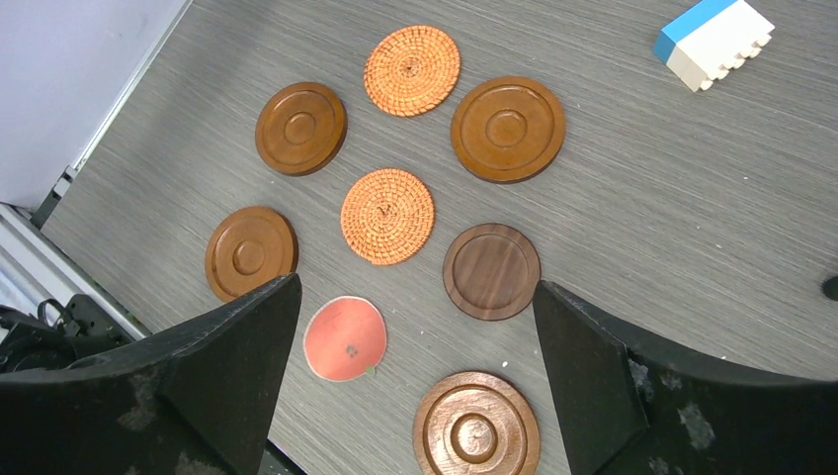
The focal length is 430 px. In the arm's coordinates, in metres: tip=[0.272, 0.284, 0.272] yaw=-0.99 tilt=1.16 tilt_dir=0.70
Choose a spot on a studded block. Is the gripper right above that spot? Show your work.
Studded block: pixel (713, 41)
Where the gripper would land: (490, 327)
Gap right in the image ≈ 0.204 m
Gap up in the image ≈ 0.236 m
Image right, in the arm's axes = (cos(yaw), sin(yaw)) = (cos(-0.99), sin(-0.99)) = (0.549, -0.836)
Image up, in the arm's axes = (-sin(yaw), cos(yaw)) = (0.836, 0.549)
Move = gap right × image right + gap up × image up = 0.204 × (0.549, -0.836) + 0.236 × (0.836, 0.549) = (0.309, -0.041) m
New position = tip + move = (0.272, 0.284) + (0.309, -0.041) = (0.581, 0.243) m
Length of the move = √(0.309² + (-0.041)²) = 0.312 m
Lined up (within 0.02 m)? 0.312 ≥ 0.02, so no
